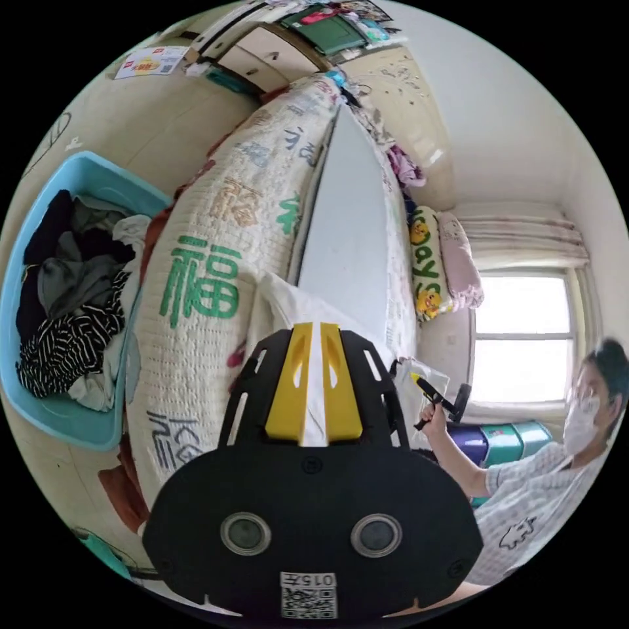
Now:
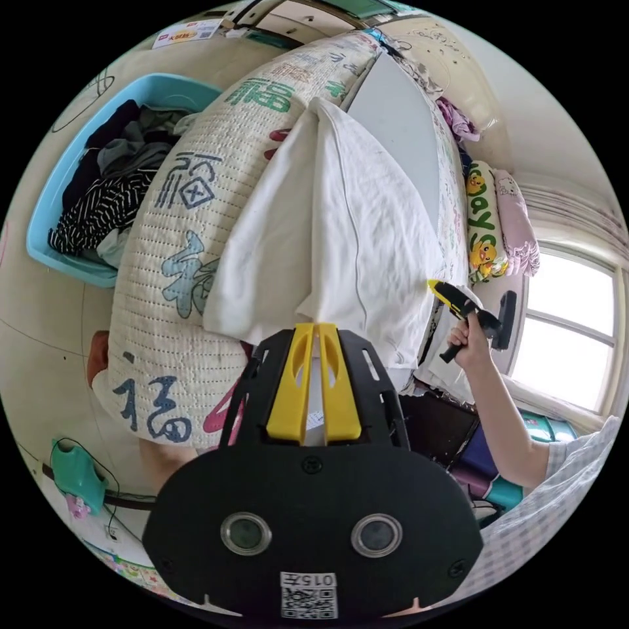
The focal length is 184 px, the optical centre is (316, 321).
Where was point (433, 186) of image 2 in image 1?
[380, 279]
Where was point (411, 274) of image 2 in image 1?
hidden
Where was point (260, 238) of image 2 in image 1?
hidden
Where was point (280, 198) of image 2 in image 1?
hidden
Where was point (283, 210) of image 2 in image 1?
hidden
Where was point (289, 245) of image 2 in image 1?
hidden
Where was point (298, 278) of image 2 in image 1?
hidden
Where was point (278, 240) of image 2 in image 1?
hidden
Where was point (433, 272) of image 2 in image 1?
hidden
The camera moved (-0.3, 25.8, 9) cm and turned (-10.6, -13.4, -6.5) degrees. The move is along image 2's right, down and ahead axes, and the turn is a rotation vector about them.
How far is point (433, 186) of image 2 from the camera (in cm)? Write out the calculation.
Match in image 1: (380, 279)
Lens distortion: too large to triangulate
Depth ≈ 49.6 cm
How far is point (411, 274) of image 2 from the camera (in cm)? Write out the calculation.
Match in image 1: hidden, so can't triangulate
Depth ≈ 38.5 cm
